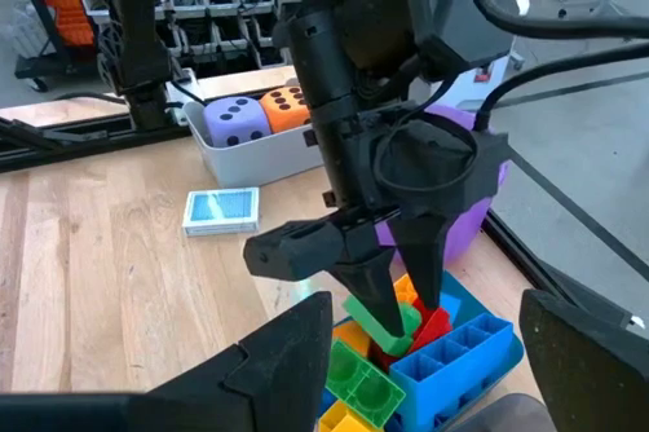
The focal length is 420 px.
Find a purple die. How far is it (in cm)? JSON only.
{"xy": [234, 114], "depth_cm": 57.5}
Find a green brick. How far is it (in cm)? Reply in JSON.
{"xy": [358, 383], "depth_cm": 29.9}
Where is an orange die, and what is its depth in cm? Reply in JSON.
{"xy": [283, 101], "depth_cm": 60.6}
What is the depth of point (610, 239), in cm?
187.1
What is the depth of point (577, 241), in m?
1.850
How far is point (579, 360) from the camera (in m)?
0.078
